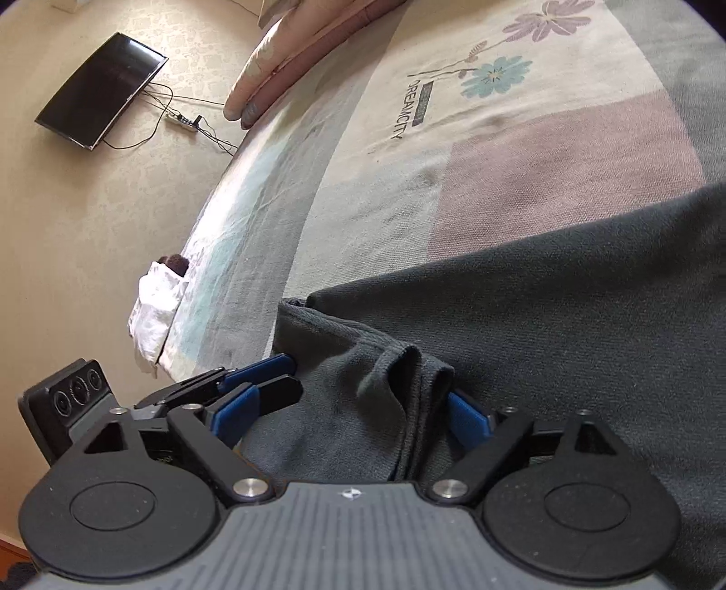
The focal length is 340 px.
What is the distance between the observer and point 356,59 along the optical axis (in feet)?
1.71

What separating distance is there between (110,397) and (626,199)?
0.36 metres

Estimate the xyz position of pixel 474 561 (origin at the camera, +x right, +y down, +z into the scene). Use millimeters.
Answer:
(18, 37, 38)

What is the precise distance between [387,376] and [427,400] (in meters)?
0.02

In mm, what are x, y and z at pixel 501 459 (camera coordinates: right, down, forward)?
(33, 33, 65)

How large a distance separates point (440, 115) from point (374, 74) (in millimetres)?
239

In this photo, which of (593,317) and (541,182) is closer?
(593,317)

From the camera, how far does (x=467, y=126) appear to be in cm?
22.3

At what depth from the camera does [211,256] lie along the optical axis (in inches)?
26.09

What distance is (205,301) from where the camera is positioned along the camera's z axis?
57.1 cm

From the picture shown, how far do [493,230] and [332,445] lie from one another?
14.8 cm

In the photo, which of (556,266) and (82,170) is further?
(82,170)

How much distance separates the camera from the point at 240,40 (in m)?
1.67

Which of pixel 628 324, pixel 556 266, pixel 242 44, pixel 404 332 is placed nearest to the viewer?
pixel 628 324

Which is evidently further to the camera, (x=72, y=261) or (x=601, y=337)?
(x=72, y=261)

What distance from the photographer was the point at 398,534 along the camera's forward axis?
0.147ft

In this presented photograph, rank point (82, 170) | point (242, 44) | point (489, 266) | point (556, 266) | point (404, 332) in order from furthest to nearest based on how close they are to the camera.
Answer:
point (242, 44)
point (82, 170)
point (404, 332)
point (489, 266)
point (556, 266)

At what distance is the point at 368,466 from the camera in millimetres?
151

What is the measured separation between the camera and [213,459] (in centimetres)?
6.6

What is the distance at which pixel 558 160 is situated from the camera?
0.15m

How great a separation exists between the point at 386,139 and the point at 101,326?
1611 mm

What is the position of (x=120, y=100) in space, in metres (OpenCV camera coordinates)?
(-1.194, -1.090, 1.174)

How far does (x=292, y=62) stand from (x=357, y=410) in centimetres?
107.1
